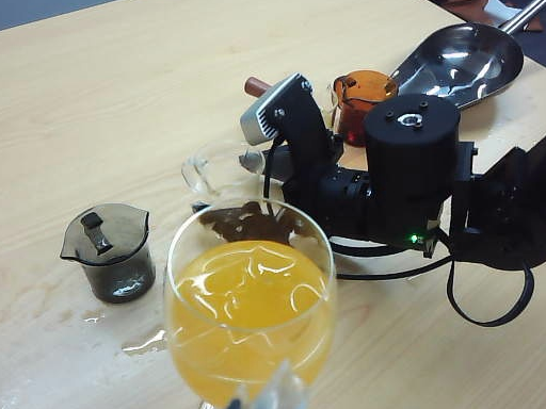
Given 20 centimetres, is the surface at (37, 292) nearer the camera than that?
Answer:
no
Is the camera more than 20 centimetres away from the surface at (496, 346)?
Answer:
yes
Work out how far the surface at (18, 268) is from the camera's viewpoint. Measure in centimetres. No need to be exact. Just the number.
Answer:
41
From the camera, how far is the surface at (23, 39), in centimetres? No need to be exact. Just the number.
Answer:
64
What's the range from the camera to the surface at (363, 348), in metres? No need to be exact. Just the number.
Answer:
0.37
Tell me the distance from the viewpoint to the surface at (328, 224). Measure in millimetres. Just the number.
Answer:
380
